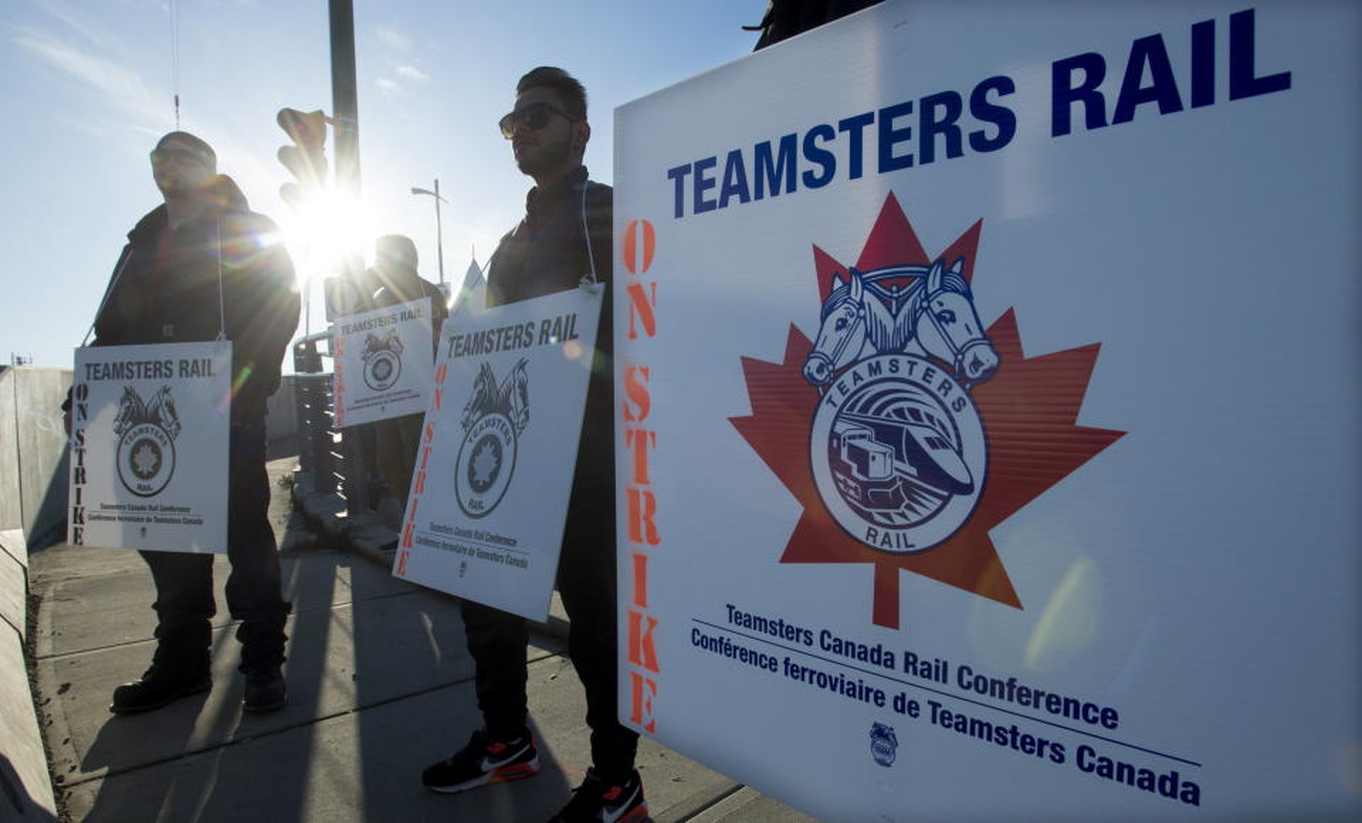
How far apart, point to point, are the man wearing sunglasses near (260, 319) and the large picket sign near (501, 451)? I need it in m.
1.34m
camera to the large picket sign near (501, 451) longer than camera to the man wearing sunglasses near (260, 319)? Yes or no?
no
Along the viewing direction, how far away is the black sneaker with orange sole near (484, 764)? I need it in m.
2.28m
How far off is the black jacket near (558, 271) from the black sneaker with orange sole near (484, 764)? I need it in m.
1.22m
How far away from the viewer does the black boot near (263, 659) sit? I need it in m.
2.79m
Find the depth of the spot at pixel (759, 240). I need it in m.
1.41m
